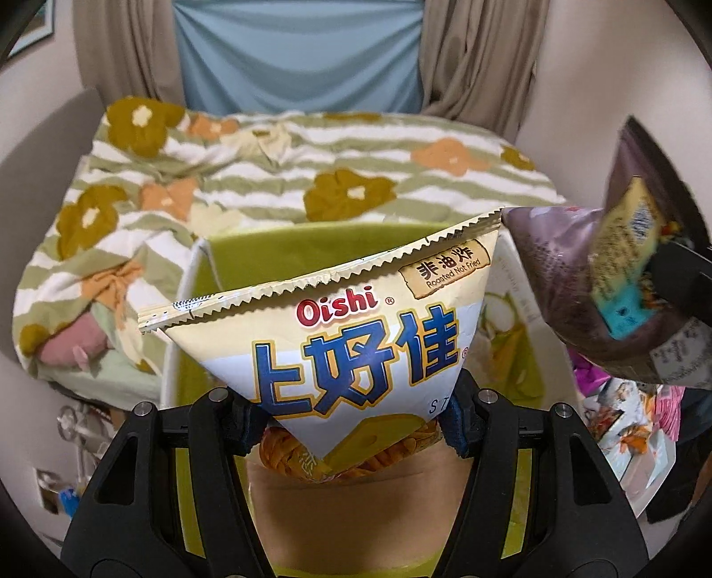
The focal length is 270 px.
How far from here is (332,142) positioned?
2.751 ft

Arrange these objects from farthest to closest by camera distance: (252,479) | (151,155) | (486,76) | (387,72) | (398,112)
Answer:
(398,112), (387,72), (486,76), (151,155), (252,479)

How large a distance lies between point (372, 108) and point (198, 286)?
1410mm

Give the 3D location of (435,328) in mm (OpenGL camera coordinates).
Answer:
(23, -16, -75)

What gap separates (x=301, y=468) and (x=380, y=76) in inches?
58.10

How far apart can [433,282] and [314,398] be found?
0.047m

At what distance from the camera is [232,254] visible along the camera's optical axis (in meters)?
0.186

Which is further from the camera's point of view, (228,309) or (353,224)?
(353,224)

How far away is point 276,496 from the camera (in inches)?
6.77

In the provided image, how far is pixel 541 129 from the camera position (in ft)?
3.221

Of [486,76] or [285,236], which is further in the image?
[486,76]

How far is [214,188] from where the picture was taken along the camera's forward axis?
68.8cm

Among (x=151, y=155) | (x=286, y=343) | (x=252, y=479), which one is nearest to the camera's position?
(x=286, y=343)

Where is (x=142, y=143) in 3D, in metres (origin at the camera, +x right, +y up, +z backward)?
(-0.677, 0.413, -0.600)

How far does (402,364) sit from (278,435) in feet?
0.202

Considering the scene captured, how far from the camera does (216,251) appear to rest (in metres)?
0.180

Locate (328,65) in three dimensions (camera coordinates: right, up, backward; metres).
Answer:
(-0.128, 0.994, -1.026)

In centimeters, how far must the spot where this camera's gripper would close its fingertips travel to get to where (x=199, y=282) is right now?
11.6

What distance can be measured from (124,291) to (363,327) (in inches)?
24.13

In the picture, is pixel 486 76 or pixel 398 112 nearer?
pixel 486 76

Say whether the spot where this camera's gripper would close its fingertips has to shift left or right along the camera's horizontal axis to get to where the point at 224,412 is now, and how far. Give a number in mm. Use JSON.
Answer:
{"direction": "left", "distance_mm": 41}

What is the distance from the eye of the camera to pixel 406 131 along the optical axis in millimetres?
882

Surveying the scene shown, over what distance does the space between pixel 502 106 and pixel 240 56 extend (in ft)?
4.343

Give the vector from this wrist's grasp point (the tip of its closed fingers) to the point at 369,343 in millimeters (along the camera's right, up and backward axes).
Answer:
(4, 16, 58)

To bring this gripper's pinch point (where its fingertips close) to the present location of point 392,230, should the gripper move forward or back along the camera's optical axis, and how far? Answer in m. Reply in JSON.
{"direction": "forward", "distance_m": 0.077}

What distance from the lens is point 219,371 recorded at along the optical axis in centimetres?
6.8

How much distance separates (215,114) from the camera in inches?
43.08
